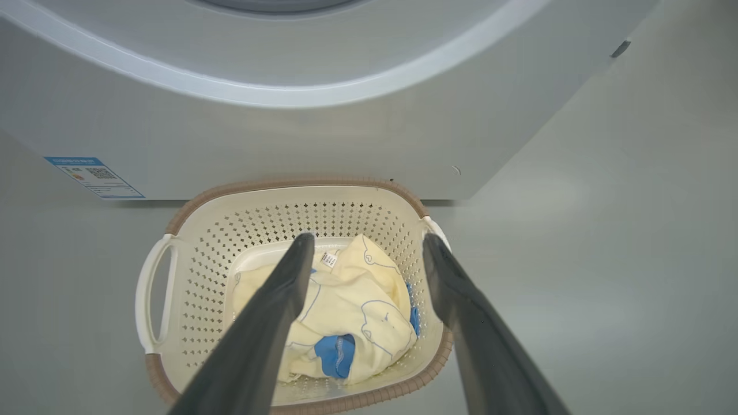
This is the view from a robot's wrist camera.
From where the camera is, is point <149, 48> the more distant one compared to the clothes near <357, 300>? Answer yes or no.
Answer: No.
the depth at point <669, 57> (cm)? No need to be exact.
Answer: About 90cm.
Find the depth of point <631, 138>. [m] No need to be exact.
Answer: 0.67m or so.
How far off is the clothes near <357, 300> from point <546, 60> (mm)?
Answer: Best guess: 289mm.
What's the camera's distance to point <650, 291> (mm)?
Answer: Depth: 486mm.
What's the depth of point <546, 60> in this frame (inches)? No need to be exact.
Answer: Approximately 9in.
